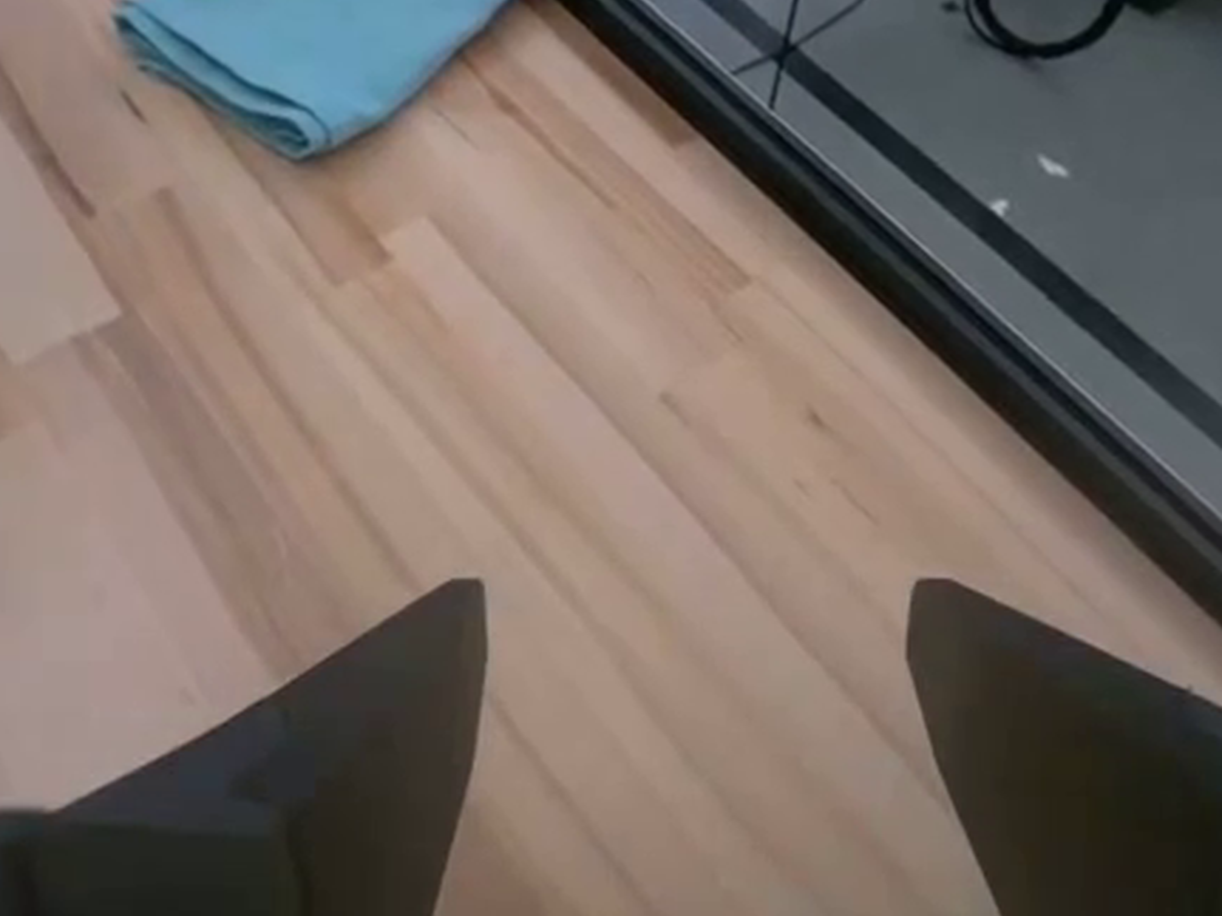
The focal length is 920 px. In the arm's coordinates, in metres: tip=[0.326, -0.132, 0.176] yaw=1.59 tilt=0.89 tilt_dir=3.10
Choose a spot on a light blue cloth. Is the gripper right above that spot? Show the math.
Light blue cloth: pixel (307, 24)
Going straight down, the gripper lands at: (603, 839)
Gap right in the image ~ -0.141 m
Gap up in the image ~ 0.332 m
Image right, in the arm's axes = (cos(yaw), sin(yaw)) = (cos(1.59), sin(1.59)) = (-0.019, 1.000)
Image up, in the arm's axes = (-sin(yaw), cos(yaw)) = (-1.000, -0.019)
Move = gap right * image right + gap up * image up = -0.141 * (-0.019, 1.000) + 0.332 * (-1.000, -0.019) = (-0.329, -0.147) m
Target = tip + move = (0.326, -0.132) + (-0.329, -0.147) = (-0.003, -0.279) m
Distance to move = sqrt((-0.329)**2 + (-0.147)**2) = 0.360 m
Lined up (within 0.02 m)? 0.360 >= 0.02, so no
